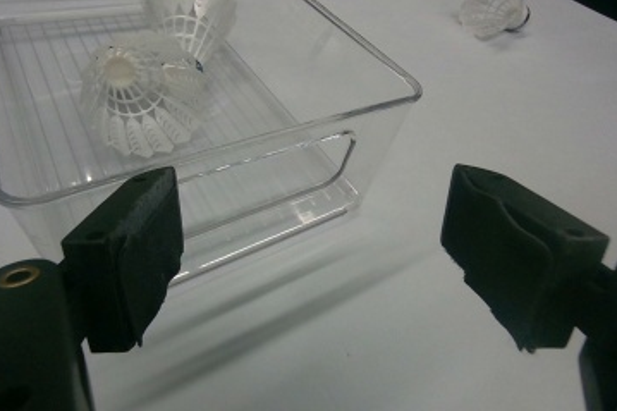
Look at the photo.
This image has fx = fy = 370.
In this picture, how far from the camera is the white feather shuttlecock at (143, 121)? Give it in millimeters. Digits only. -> 227
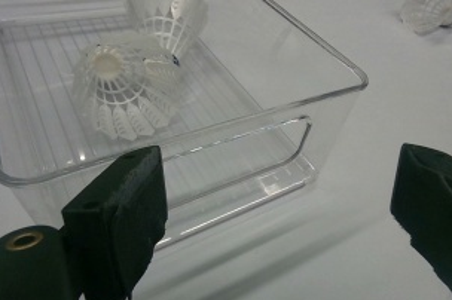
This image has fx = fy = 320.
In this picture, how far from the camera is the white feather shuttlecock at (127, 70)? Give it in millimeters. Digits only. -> 222
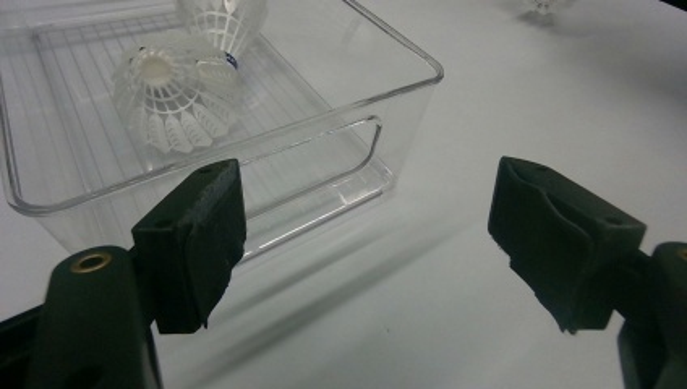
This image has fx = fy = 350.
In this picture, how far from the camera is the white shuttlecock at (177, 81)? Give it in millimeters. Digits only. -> 215
